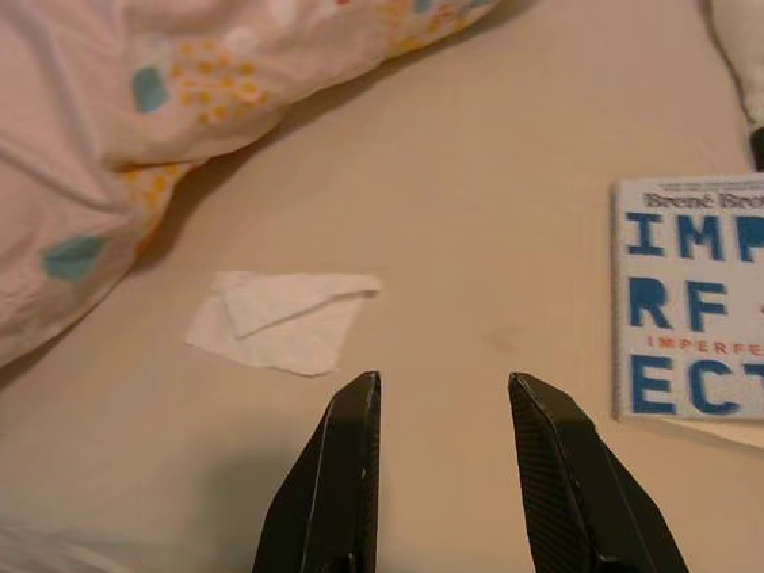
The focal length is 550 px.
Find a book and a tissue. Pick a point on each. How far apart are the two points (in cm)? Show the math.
Book: at (719, 317), depth ≈ 33.9 cm
Tissue: at (285, 317), depth ≈ 35.1 cm
Difference in the image plane ≈ 27.2 cm
Depth difference = 35.1 − 33.9 = 1.2 cm
Total distance = √(difference in the image plane² + depth difference²) = √(27.2² + 1.2²) = 27.2 cm
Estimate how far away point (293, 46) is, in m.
0.35
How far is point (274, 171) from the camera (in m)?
0.41
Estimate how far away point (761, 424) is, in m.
0.32
